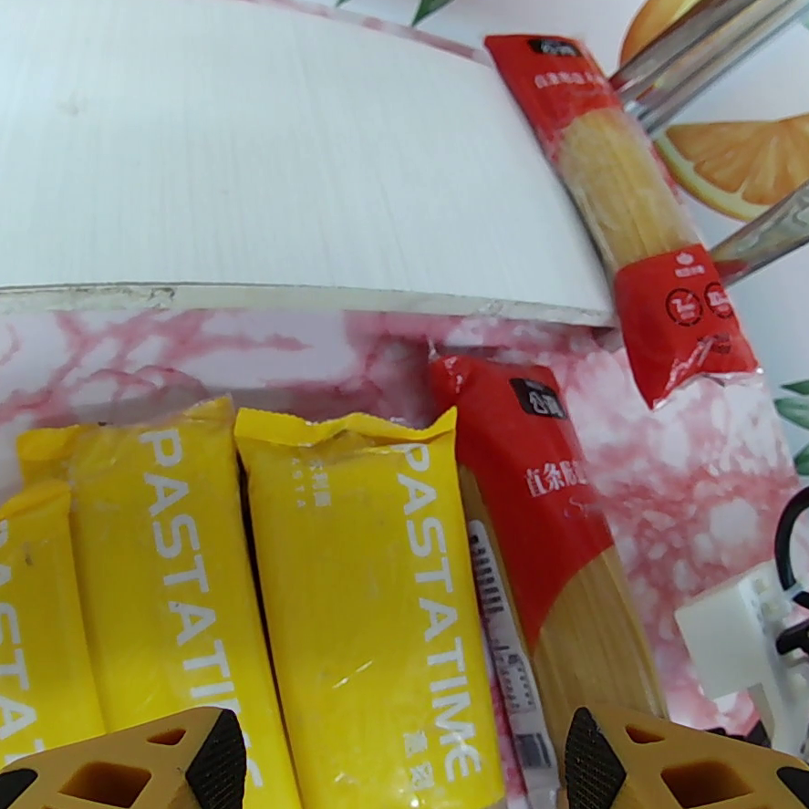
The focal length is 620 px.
### To tow the red pack at column 680, row 326 toward the nearer side edge of the picture, do you pull it left?
no

### After mirroring the image top-to-bottom, on which side of the gripper, left or right, would the red pack at column 680, row 326 sit?
right

